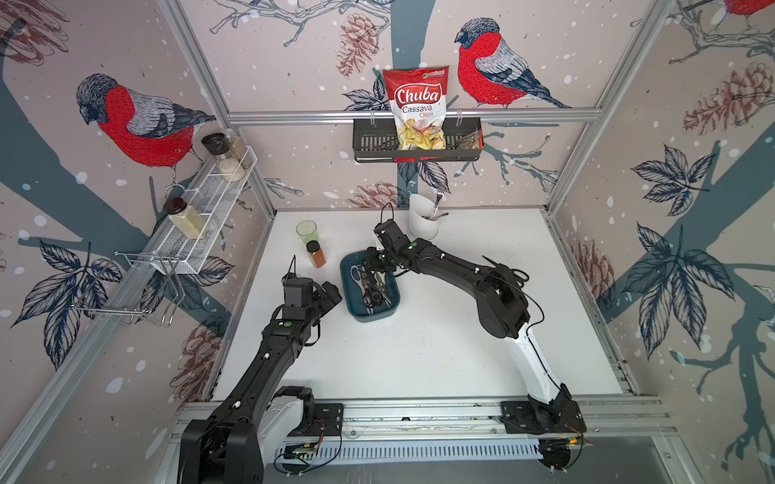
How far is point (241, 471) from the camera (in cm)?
38.8
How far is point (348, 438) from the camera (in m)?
0.727
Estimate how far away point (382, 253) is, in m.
0.843
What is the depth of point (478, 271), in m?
0.607
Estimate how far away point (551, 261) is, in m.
1.069
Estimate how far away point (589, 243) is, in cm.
103.7
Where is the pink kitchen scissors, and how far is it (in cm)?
(357, 272), 101.7 cm
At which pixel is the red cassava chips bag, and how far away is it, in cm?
(417, 106), 83.3 cm
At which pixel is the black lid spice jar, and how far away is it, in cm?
(218, 143), 78.7 cm
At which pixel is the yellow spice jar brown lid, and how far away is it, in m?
(187, 219), 0.674 m
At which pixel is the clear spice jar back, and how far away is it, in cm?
(239, 148), 86.5 cm
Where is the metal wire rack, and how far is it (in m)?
(144, 288), 0.674 m
